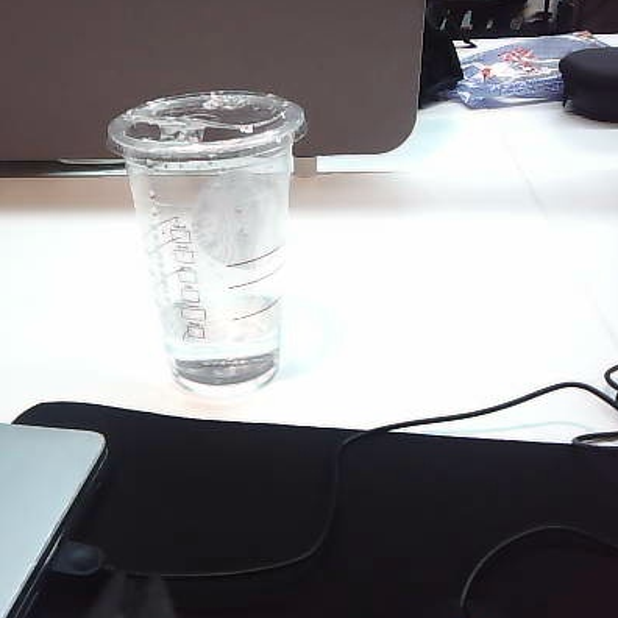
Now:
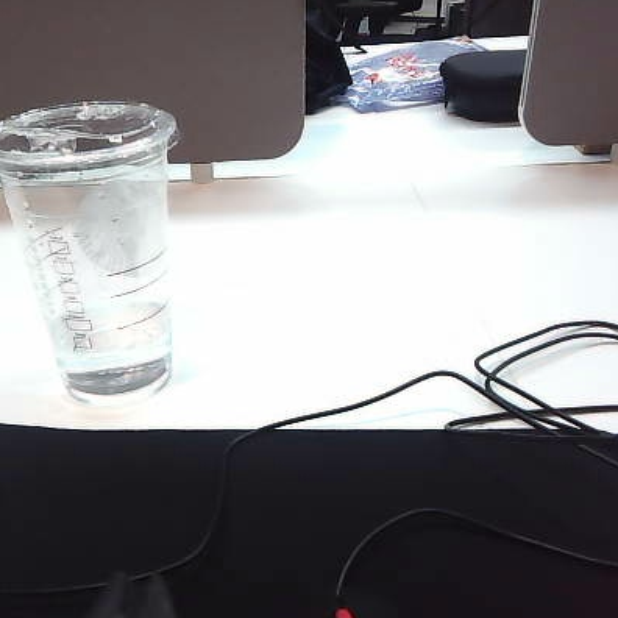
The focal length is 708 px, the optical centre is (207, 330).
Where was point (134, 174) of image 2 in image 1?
[259, 165]
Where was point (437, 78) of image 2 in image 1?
[555, 75]
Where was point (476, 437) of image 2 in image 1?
[608, 454]
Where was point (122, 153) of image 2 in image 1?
[251, 144]
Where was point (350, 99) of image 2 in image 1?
[460, 94]
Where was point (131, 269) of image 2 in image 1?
[249, 261]
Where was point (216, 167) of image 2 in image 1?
[320, 161]
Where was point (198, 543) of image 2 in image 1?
[312, 542]
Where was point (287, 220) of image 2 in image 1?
[395, 218]
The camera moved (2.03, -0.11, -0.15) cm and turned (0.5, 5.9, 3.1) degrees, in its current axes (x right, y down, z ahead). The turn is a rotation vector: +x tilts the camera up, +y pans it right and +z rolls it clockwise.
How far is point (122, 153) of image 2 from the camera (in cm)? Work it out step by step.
Match in image 1: (251, 144)
Lens distortion: small
With the camera's turn undone = (251, 144) rotated by (-0.5, -5.9, -3.1) degrees = (168, 151)
Shift in x = 168 - 122 = 46 px
Pixels from centre = 168 - 207 = -39 px
Depth = (focal length * move right - pixels from centre * move ahead) / shift = (708 * 2.03 - (-39) * (-0.15)) / 46 = (1437.24 - 5.85) / 46 = 1431.39 / 46 = 31.1 cm
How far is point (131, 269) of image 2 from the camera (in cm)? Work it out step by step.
Match in image 1: (249, 261)
Lens distortion: small
With the camera's turn undone = (249, 261) rotated by (-0.5, -5.9, -3.1) degrees = (172, 267)
Shift in x = 172 - 131 = 41 px
Pixels from centre = 172 - 207 = -35 px
Depth = (focal length * move right - pixels from centre * move ahead) / shift = (708 * 2.03 - (-35) * (-0.15)) / 41 = (1437.24 - 5.25) / 41 = 1431.99 / 41 = 34.9 cm
